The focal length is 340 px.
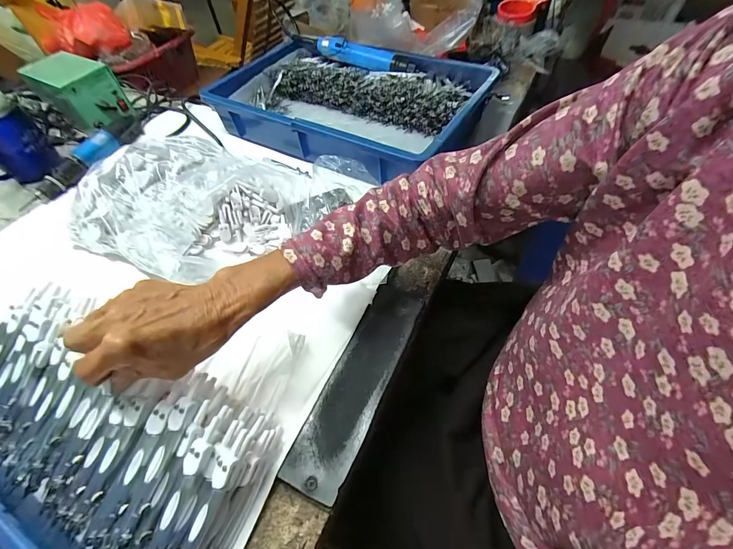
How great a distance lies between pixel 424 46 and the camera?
64.8 centimetres

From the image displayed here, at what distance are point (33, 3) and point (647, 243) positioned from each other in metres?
1.389

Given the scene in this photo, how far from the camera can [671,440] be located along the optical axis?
0.588 ft

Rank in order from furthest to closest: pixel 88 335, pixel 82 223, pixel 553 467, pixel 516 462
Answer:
pixel 82 223 → pixel 516 462 → pixel 553 467 → pixel 88 335

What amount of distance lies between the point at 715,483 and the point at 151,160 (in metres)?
0.610

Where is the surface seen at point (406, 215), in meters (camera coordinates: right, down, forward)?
(0.036, -0.053, 0.303)

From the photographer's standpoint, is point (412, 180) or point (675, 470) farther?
point (412, 180)

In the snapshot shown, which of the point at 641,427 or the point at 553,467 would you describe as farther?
the point at 553,467

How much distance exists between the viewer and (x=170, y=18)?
968mm

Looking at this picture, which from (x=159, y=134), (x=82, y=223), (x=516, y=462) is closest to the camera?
(x=516, y=462)

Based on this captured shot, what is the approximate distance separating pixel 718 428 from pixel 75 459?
1.355ft

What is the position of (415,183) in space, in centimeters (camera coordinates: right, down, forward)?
(4.5, -8.5, 31.4)

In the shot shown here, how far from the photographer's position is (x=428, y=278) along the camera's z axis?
0.413 meters

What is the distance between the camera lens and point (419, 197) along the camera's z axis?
30.6 centimetres

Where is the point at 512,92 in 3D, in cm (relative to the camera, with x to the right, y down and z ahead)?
(28.8, -35.9, 66.8)

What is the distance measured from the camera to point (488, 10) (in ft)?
2.498

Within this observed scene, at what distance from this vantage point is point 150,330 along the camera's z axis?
0.742 ft

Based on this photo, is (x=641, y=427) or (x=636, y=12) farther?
(x=636, y=12)

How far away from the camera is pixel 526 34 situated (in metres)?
0.758

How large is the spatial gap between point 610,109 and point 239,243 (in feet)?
1.359

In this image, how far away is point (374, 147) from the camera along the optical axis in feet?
1.487

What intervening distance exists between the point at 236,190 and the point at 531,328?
40.5cm

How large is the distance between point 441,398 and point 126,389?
0.325 meters
